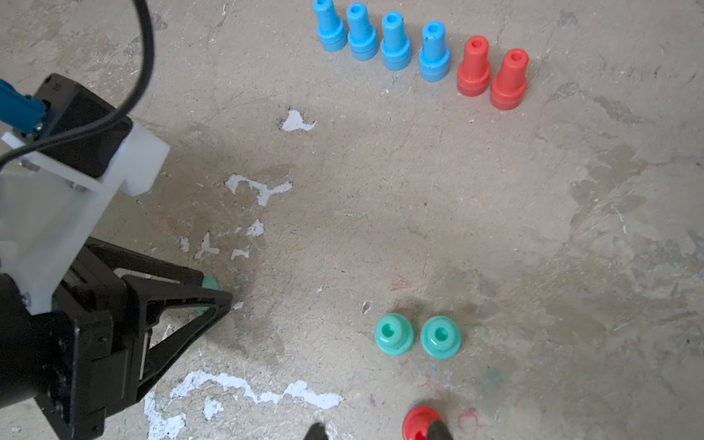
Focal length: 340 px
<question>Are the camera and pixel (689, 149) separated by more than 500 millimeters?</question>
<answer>no</answer>
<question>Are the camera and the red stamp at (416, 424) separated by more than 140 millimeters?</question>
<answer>yes</answer>
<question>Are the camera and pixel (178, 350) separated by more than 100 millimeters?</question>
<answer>yes</answer>
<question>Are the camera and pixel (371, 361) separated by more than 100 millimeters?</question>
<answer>yes</answer>
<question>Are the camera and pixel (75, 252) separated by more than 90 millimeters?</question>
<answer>yes</answer>
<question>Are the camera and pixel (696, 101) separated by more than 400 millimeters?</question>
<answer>no</answer>
